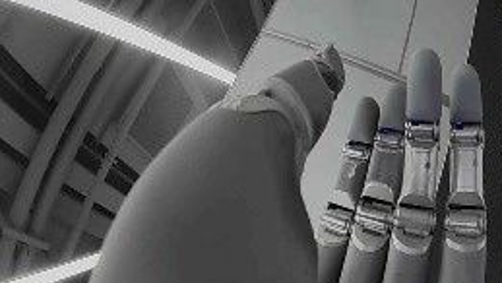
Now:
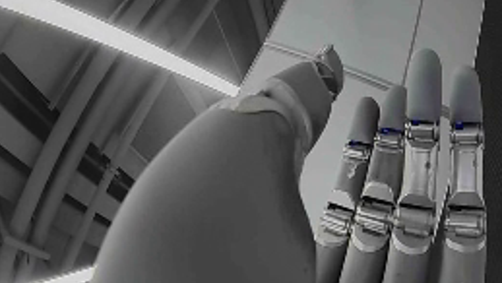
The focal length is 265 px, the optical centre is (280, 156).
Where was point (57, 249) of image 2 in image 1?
[56, 239]
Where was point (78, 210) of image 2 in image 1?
[76, 199]
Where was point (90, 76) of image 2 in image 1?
[87, 65]
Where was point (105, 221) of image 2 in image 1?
[103, 211]
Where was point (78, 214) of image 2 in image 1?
[76, 203]
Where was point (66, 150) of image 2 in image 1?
[64, 139]
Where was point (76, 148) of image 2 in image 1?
[74, 137]
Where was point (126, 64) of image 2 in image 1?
[124, 53]
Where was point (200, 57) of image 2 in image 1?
[197, 44]
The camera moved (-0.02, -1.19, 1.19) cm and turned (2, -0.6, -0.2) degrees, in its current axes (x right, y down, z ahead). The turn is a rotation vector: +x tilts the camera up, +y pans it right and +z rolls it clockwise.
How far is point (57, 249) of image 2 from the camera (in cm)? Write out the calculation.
In image 1: (56, 239)
Lens distortion: too large to triangulate
Depth by eye ~ 207.2 cm
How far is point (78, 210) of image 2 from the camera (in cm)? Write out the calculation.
In image 1: (76, 199)
Lens distortion: too large to triangulate
Depth by eye ~ 220.5 cm
